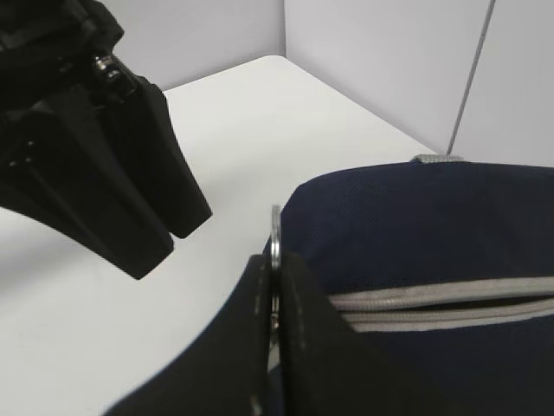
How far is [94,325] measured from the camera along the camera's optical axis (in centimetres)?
41.3

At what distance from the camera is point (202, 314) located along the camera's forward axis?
1.351 ft

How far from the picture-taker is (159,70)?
28.53 inches

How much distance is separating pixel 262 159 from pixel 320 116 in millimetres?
132

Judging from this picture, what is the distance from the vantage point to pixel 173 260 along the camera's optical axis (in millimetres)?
466

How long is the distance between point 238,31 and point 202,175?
33.1 centimetres

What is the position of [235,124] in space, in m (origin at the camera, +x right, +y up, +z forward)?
(-0.067, 0.106, 0.662)

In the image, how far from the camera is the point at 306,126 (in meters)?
0.64

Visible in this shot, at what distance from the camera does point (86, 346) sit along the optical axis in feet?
1.30

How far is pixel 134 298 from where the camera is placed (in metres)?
0.43

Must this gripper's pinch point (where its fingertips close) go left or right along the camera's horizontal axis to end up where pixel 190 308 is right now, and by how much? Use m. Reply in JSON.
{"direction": "left", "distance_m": 0.085}

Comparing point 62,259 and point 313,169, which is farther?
point 313,169

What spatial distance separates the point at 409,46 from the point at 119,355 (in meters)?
0.48

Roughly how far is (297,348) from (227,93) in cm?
69.9

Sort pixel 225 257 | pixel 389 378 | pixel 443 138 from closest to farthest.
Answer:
pixel 389 378 → pixel 225 257 → pixel 443 138

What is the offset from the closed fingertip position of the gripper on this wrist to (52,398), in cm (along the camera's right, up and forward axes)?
(-19.1, -14.9, 24.2)

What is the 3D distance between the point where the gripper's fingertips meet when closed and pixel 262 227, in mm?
372

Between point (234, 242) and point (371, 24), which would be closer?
point (234, 242)

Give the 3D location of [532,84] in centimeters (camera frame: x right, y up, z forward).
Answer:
(25.2, 10.7, 42.4)

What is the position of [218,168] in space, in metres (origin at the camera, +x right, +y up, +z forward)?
(-0.083, 0.033, 0.582)

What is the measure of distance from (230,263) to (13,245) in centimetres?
26.2

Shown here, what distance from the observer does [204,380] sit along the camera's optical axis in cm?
6.4

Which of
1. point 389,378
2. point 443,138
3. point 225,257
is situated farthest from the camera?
point 443,138

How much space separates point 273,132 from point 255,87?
0.15m

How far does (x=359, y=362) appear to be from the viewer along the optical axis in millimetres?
69

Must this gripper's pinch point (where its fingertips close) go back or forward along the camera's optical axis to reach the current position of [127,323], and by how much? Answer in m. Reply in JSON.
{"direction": "forward", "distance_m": 0.290}
